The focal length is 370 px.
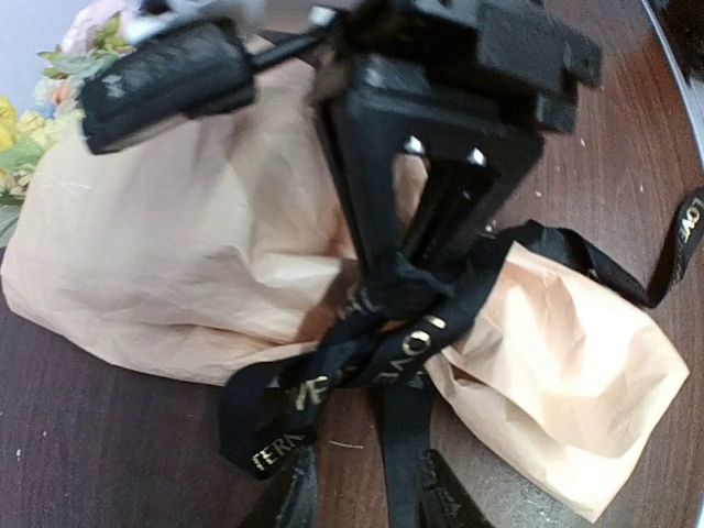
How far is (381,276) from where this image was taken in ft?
0.409

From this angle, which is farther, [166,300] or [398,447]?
[398,447]

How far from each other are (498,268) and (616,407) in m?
0.074

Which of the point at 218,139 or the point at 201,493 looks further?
the point at 201,493

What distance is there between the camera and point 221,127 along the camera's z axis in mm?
147

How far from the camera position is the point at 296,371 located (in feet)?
0.489

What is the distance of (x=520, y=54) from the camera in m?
0.069

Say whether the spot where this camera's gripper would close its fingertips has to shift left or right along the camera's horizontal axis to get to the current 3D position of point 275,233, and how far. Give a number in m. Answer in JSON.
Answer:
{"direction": "left", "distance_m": 0.038}

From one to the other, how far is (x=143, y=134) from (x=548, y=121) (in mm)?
111

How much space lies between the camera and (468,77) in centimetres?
8.0

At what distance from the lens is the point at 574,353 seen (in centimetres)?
13.0

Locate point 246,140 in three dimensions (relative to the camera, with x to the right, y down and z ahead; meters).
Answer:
(-0.051, -0.060, 0.152)

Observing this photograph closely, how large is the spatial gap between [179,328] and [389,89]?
0.165 meters

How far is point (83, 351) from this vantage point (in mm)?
229

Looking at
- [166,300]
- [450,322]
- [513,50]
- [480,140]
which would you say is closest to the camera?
[513,50]

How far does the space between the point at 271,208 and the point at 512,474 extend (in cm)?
18.3

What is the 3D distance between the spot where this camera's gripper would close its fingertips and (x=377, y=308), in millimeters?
55

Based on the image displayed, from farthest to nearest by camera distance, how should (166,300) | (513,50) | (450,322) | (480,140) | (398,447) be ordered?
1. (398,447)
2. (166,300)
3. (450,322)
4. (480,140)
5. (513,50)

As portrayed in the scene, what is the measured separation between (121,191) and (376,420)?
7.09 inches

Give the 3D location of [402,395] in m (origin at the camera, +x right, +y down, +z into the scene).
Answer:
(0.022, 0.064, 0.190)

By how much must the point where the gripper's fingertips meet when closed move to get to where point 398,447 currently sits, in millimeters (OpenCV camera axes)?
(19, 39, 90)

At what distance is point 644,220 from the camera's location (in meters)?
0.203

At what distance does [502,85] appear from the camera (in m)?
0.080

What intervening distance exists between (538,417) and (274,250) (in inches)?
4.73

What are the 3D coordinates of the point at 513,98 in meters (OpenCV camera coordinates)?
(0.043, -0.050, 0.091)

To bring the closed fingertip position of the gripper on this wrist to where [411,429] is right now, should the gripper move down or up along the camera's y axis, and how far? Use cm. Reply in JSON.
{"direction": "down", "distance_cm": 2.9}

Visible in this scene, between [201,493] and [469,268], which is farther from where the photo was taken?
[201,493]
